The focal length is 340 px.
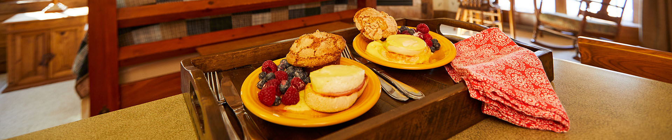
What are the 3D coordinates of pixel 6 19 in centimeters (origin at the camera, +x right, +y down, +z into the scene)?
(-317, -49, 325)

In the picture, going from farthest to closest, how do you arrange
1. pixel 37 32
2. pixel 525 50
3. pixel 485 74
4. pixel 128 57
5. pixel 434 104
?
pixel 37 32
pixel 128 57
pixel 525 50
pixel 485 74
pixel 434 104

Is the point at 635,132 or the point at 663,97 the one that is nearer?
the point at 635,132

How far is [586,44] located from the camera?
3.63 ft

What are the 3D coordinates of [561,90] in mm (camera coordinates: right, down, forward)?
(570, 53, 854)

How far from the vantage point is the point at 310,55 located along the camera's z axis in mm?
788

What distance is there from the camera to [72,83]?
10.4 ft

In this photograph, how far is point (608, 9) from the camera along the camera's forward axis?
2.90m

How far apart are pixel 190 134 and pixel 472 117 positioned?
22.9 inches

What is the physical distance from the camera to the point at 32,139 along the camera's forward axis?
675mm

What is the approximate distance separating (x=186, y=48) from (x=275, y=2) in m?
0.56

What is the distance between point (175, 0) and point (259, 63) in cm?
102

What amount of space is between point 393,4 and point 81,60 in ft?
13.1

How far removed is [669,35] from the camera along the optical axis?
9.20 ft

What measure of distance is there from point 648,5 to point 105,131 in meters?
3.90

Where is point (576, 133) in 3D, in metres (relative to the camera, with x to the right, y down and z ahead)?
(0.47, 0.12, 0.65)

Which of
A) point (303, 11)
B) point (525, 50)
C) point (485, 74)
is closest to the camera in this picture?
point (485, 74)

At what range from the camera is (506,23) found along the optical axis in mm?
4816

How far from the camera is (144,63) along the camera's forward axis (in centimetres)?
179

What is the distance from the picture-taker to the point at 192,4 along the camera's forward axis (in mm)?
1717

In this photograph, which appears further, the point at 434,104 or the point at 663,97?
the point at 663,97

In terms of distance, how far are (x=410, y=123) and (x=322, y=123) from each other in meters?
0.15

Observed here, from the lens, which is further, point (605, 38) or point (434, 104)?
point (605, 38)
